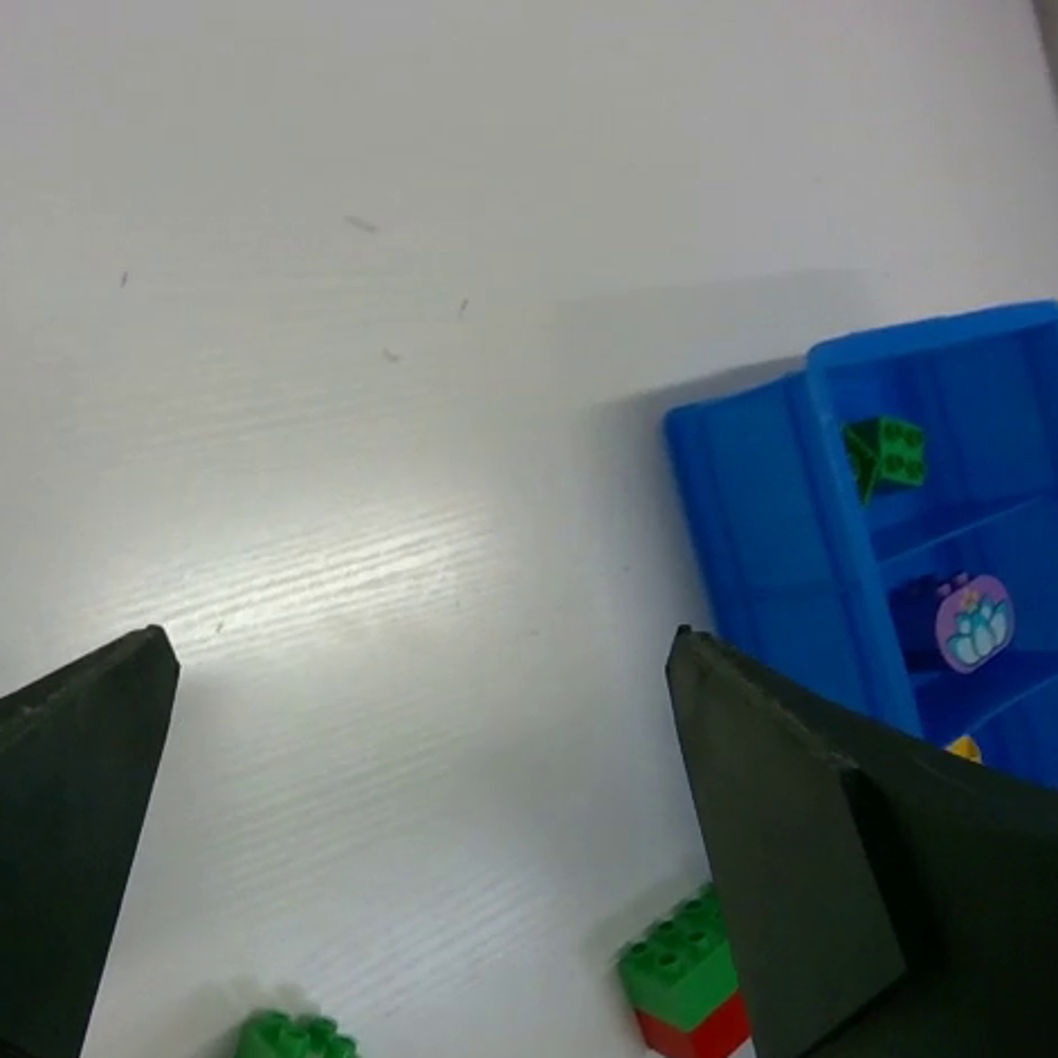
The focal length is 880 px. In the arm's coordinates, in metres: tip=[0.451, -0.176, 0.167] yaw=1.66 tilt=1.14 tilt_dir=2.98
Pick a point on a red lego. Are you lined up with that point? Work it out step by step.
Red lego: at (701, 1045)
Spot straight below the gripper: (205, 686)
Gap right in the picture ≈ 0.183 m
Gap up in the picture ≈ -0.132 m
Picture right, in the arm's axes = (cos(yaw), sin(yaw)) = (cos(1.66), sin(1.66)) = (-0.089, 0.996)
Picture up, in the arm's axes = (-sin(yaw), cos(yaw)) = (-0.996, -0.089)
Move = gap right · picture right + gap up · picture up = 0.183 · (-0.089, 0.996) + (-0.132) · (-0.996, -0.089) = (0.115, 0.194) m
New position = tip + move = (0.451, -0.176) + (0.115, 0.194) = (0.566, 0.018) m
Distance to move = √(0.115² + 0.194²) = 0.226 m
Lined up (within 0.02 m)? 0.226 ≥ 0.02, so no
